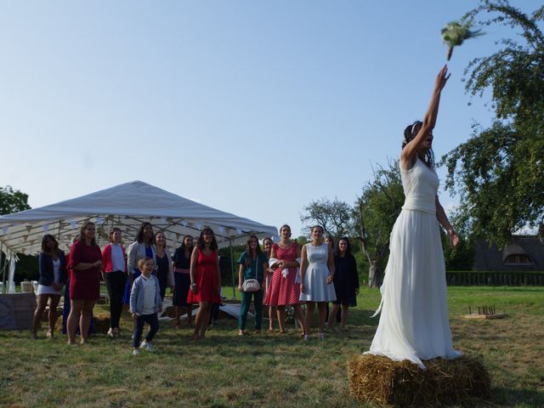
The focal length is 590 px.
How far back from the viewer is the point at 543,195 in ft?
59.3

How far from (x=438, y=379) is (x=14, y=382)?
4.01 meters

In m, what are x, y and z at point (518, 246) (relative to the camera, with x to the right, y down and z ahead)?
(28.64, 4.90, 68.56)

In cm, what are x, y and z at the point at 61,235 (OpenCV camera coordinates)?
(-670, 102, 1877)

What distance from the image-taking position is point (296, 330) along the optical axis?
35.1 feet

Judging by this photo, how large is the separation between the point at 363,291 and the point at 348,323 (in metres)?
25.8

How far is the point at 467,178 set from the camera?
69.0 ft

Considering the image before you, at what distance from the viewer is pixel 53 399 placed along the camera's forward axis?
507 centimetres

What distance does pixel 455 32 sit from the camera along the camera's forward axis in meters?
4.24

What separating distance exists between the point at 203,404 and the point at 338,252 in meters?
6.85

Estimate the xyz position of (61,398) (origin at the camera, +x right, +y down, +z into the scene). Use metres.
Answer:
(-1.82, 1.68, 5.08)

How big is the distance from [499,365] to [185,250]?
6712 mm

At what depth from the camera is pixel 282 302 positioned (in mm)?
9891

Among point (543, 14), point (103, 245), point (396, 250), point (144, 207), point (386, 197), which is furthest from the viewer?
point (386, 197)

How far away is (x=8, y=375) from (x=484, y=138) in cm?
1827

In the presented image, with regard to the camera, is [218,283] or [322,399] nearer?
[322,399]

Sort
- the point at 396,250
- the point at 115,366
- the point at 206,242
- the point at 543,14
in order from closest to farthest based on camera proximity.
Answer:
the point at 396,250 → the point at 115,366 → the point at 206,242 → the point at 543,14

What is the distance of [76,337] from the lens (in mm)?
9719

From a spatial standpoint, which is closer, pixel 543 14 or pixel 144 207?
pixel 144 207

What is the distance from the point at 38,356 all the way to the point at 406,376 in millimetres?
5031

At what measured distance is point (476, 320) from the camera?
13.0 metres

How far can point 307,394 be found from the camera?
5152mm
